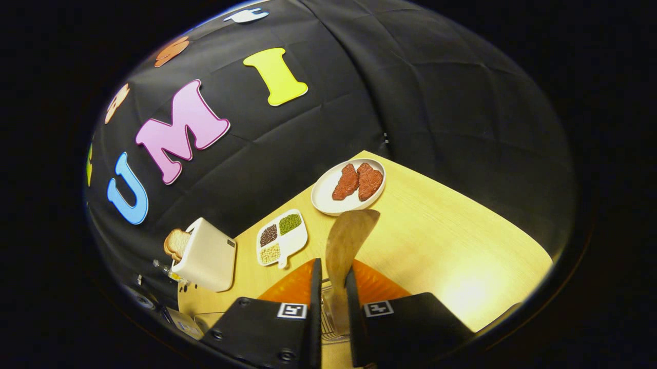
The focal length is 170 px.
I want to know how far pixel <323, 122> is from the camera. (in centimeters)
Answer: 59.2 cm.
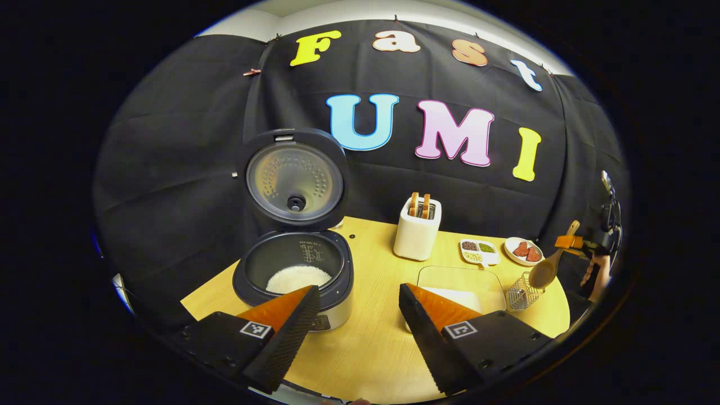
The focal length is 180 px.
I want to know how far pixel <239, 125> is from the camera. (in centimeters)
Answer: 73.6 cm.
